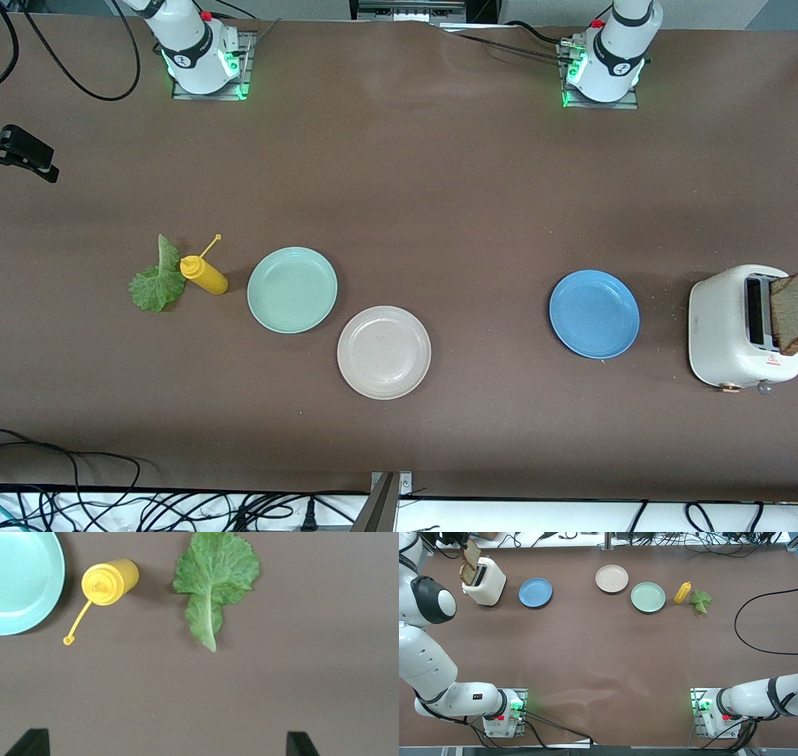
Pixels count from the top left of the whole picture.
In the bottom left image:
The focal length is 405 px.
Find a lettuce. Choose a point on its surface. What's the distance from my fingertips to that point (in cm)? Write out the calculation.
Where the fingertips would meet: at (171, 740), depth ≈ 16.4 cm
Lettuce: at (216, 577), depth ≈ 57.4 cm
Ahead = object depth - fingertip depth = 57.4 - 16.4 = 41.0 cm
Right of the fingertips ≈ 3.6 cm
Down from the fingertips ≈ -8.4 cm
Total distance = √(ahead² + right² + down²) = √(41.0² + 3.6² + (-8.4)²) = 42.0 cm
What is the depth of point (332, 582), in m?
0.594
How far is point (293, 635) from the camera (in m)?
0.607
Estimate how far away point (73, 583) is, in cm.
59.6
